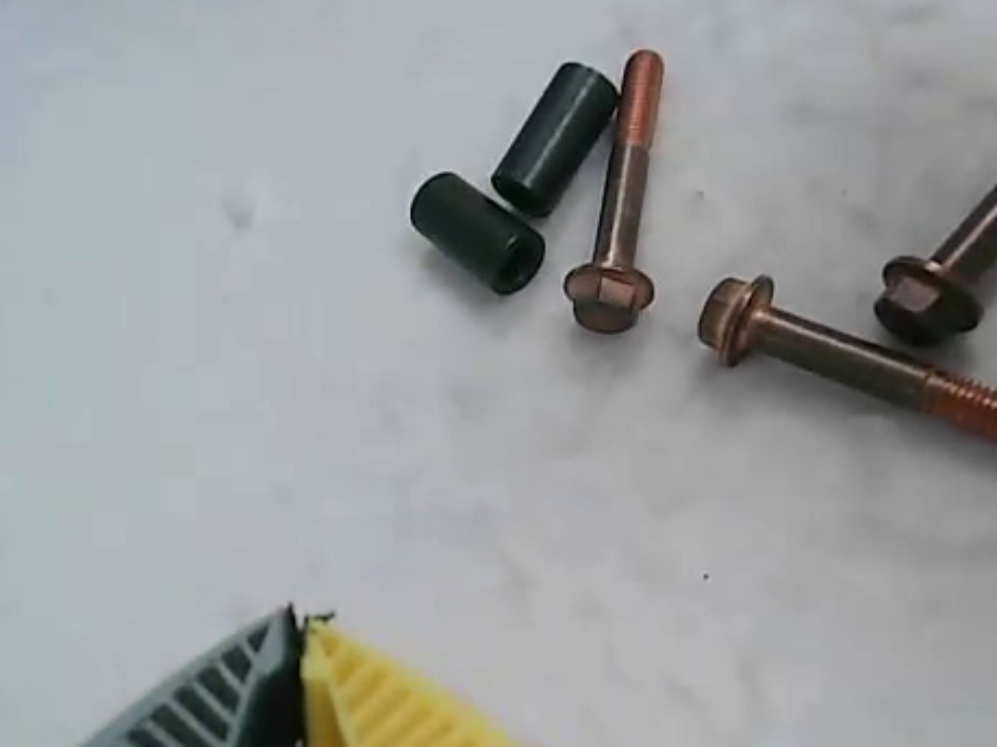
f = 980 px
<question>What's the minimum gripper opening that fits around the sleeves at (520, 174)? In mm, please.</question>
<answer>18mm</answer>
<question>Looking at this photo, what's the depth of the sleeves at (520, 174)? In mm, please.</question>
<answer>256mm</answer>
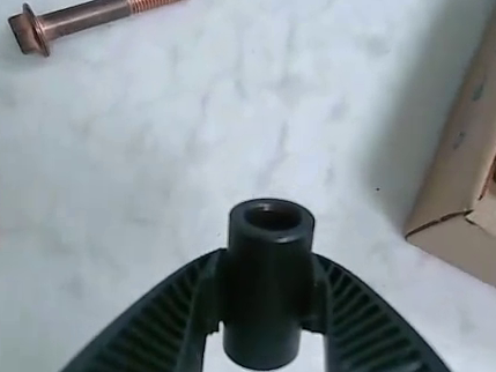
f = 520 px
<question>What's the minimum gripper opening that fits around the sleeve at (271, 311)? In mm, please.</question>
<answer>23mm</answer>
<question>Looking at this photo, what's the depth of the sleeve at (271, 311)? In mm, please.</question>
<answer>121mm</answer>
